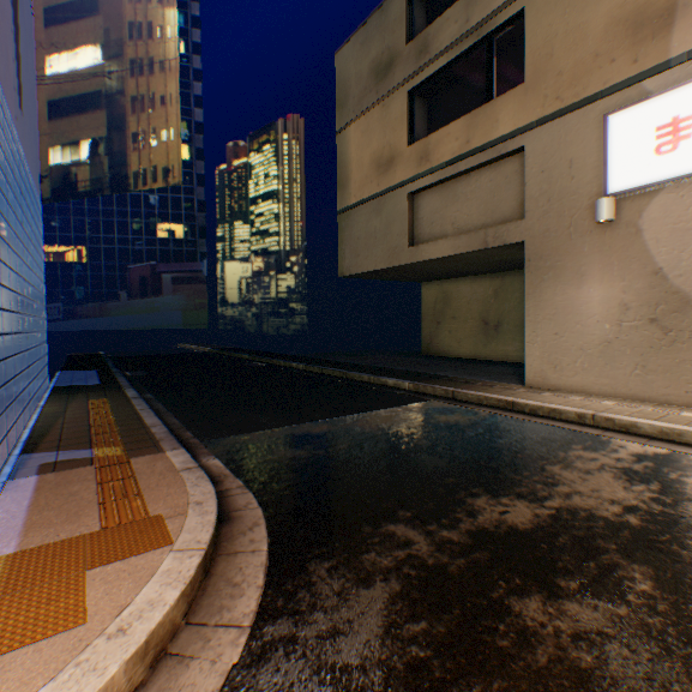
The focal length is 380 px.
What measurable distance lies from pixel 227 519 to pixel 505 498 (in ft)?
8.47

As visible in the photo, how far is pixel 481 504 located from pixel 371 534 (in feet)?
3.81

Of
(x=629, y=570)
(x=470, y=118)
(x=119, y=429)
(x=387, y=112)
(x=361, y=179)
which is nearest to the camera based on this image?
(x=629, y=570)

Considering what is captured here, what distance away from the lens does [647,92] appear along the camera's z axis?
663 cm

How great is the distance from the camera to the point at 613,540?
302cm

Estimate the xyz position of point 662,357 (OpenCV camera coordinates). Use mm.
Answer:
(5465, 195, 6700)

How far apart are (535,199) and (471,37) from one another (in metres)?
4.74

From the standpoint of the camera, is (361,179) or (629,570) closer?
(629,570)

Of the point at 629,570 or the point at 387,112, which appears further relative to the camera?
the point at 387,112

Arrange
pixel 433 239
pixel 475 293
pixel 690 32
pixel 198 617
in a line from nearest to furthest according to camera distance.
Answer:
pixel 198 617 → pixel 690 32 → pixel 433 239 → pixel 475 293

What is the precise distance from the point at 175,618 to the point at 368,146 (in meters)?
13.7

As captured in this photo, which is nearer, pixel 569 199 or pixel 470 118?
pixel 569 199

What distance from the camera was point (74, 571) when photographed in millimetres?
2347

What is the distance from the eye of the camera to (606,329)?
7.38 metres

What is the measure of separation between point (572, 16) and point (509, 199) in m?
3.52

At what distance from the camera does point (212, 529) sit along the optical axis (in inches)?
111

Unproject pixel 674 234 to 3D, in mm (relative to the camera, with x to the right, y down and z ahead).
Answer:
(5512, -1883, 6454)

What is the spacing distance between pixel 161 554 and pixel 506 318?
13647 mm

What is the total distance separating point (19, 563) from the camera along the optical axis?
243 cm

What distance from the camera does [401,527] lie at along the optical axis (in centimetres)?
323

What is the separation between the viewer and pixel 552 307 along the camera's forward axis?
322 inches

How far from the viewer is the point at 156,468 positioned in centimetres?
403

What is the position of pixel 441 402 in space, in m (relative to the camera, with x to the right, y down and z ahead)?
(2.02, 1.17, 8.15)
